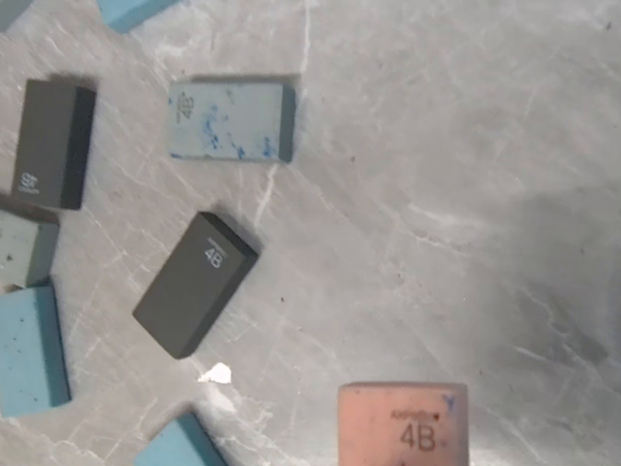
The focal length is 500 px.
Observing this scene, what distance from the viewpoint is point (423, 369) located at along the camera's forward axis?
16.3 cm

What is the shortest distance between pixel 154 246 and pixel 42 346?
5.7 centimetres

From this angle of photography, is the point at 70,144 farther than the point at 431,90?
Yes

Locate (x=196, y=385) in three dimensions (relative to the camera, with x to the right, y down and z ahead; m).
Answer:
(-0.040, 0.054, 0.199)

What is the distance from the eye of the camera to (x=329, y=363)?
0.177 m

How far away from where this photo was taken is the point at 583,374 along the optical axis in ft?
0.466

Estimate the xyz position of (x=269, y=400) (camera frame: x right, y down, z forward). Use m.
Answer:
(-0.013, 0.057, 0.186)

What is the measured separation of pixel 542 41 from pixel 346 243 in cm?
8.9

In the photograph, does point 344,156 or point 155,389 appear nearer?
point 344,156

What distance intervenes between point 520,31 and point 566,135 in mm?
35

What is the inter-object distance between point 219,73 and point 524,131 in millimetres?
113

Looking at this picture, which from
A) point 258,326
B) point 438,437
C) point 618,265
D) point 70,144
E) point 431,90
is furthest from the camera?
point 70,144

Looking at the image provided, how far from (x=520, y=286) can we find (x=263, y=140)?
3.85 inches

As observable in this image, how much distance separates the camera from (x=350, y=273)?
17.5 cm

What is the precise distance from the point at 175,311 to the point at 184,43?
0.307ft

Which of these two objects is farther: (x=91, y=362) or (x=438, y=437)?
(x=91, y=362)

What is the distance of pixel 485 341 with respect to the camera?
0.155m

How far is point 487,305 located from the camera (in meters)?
0.156

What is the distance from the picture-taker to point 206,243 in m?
0.188

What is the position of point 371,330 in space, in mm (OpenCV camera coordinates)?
(22, 31, 172)

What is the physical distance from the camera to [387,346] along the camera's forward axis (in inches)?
6.65

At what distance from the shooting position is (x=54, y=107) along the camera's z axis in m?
0.218

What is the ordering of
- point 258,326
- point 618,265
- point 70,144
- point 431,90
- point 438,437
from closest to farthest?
point 438,437 → point 618,265 → point 431,90 → point 258,326 → point 70,144
